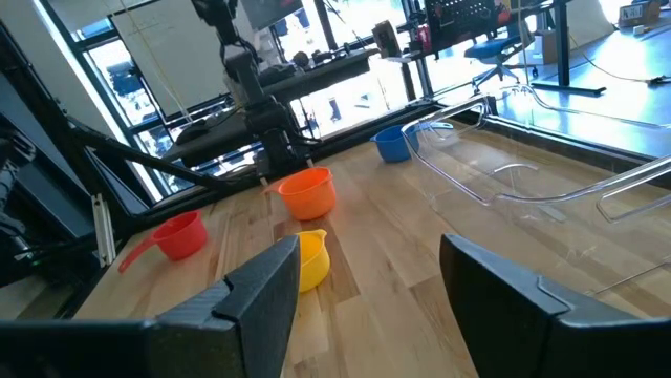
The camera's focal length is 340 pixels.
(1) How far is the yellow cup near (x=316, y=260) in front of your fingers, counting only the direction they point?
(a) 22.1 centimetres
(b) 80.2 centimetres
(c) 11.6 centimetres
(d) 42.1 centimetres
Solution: a
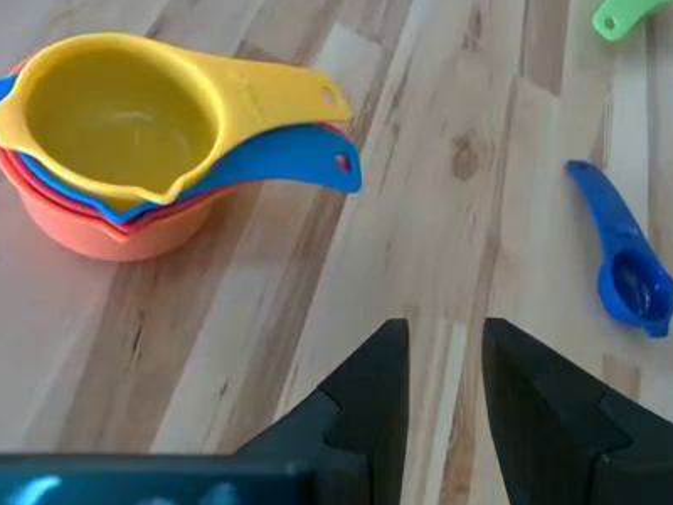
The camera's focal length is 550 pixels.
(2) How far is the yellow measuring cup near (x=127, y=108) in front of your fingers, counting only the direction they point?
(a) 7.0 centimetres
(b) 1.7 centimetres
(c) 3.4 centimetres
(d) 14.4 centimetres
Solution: d
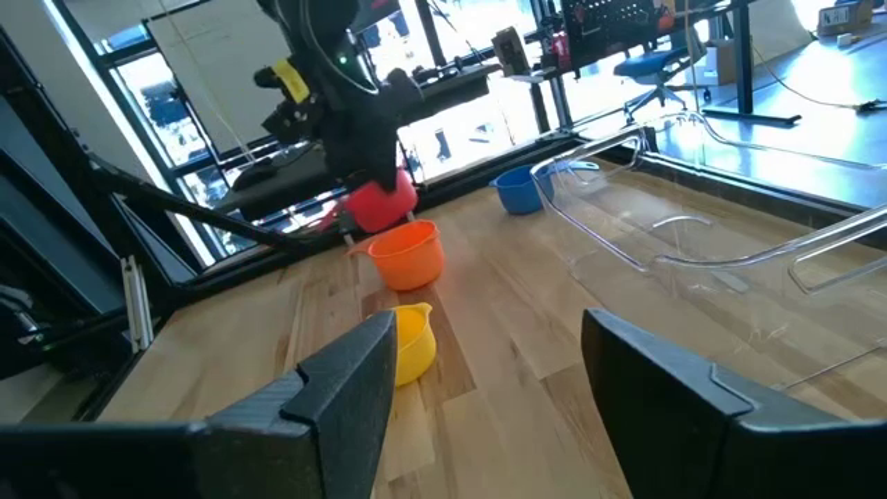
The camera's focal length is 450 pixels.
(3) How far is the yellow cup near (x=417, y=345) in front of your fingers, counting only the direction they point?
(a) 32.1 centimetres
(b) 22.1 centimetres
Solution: b
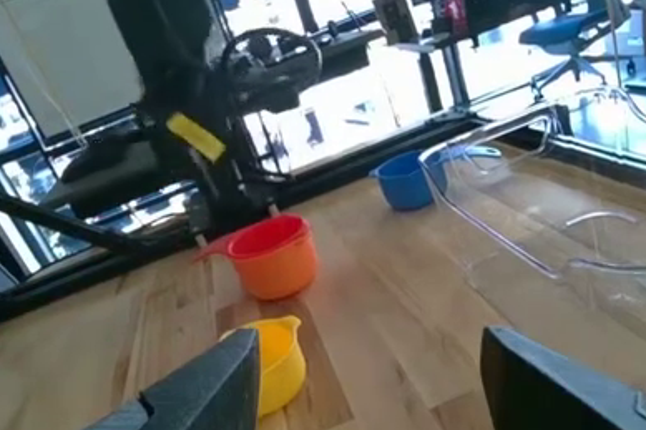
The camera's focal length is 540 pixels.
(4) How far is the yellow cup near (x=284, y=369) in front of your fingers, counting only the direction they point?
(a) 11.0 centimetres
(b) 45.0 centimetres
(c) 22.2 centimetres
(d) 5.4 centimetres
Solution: c
